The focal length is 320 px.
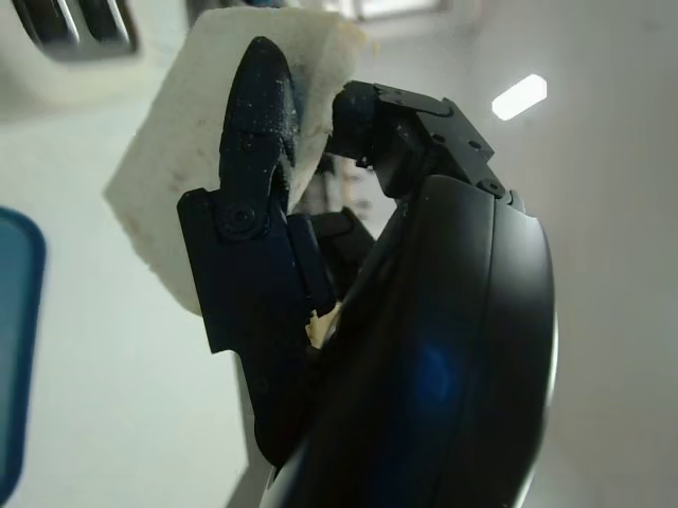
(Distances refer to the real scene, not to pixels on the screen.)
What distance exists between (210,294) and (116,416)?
1.357 feet

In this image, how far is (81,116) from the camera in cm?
34.2

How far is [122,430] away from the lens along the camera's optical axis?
1.236ft

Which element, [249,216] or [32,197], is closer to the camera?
[249,216]

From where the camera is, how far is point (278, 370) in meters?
0.071

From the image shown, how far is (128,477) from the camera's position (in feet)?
1.248

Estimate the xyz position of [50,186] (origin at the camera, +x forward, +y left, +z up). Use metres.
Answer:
(0.305, 0.270, 0.060)

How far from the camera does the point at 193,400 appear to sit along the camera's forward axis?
0.521 m

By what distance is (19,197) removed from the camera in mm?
277

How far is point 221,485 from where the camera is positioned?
1.935 feet

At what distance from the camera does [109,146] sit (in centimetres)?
37.8

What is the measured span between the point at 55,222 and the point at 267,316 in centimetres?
35.0

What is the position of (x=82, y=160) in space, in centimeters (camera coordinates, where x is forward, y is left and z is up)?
(34.2, 26.6, 9.5)

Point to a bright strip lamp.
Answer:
(520, 94)

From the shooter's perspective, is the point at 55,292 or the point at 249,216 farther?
the point at 55,292

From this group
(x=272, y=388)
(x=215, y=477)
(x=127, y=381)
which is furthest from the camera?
(x=215, y=477)

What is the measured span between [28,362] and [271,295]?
33.8 cm

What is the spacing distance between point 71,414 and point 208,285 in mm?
371
